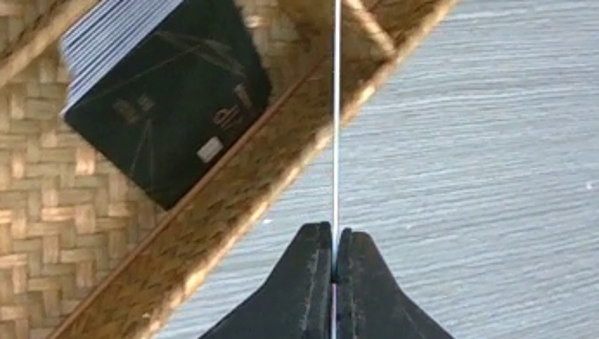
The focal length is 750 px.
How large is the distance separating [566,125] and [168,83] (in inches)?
8.49

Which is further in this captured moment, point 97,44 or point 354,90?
point 354,90

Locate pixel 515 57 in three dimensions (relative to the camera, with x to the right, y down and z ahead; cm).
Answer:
(10.1, -5.2, 34.4)

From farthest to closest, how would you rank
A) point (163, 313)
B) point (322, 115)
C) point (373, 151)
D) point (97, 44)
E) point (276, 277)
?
point (373, 151) > point (322, 115) > point (163, 313) > point (97, 44) > point (276, 277)

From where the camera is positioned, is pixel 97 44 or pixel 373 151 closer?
pixel 97 44

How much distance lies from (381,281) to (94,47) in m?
0.133

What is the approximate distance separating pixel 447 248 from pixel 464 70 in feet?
0.274

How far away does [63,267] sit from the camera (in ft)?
0.919

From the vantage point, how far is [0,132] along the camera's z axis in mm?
264

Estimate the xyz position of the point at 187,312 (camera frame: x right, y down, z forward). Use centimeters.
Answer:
(-4.4, 5.7, 30.3)

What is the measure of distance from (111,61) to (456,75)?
0.172 m

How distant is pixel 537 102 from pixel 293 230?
0.446 ft

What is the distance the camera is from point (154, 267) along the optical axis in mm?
272

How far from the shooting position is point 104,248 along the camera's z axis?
11.21 inches

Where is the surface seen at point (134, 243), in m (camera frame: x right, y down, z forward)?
(-0.062, 0.028, 0.288)

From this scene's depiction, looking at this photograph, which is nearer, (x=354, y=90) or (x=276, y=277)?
(x=276, y=277)

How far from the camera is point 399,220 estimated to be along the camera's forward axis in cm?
33.5

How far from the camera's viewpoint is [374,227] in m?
0.331

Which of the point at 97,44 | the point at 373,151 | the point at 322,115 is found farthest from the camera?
the point at 373,151

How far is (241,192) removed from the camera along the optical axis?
0.867 feet

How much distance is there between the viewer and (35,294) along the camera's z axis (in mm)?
278

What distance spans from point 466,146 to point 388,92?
0.049 metres

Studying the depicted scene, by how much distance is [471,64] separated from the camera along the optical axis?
33.5 centimetres
